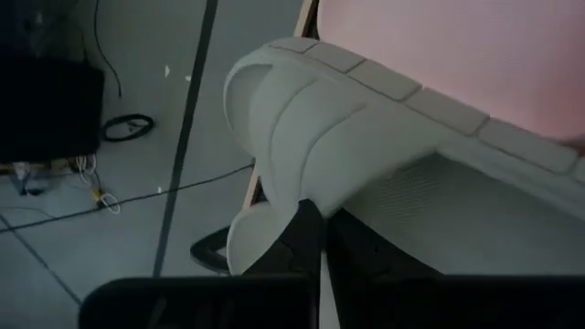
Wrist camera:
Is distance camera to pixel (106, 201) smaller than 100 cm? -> no
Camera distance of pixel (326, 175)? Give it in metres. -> 0.106 m
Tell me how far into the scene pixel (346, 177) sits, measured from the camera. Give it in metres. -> 0.100 m
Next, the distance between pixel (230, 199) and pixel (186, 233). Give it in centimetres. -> 43.9 cm
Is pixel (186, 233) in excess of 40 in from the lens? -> yes
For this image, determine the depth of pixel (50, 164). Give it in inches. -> 88.5 in
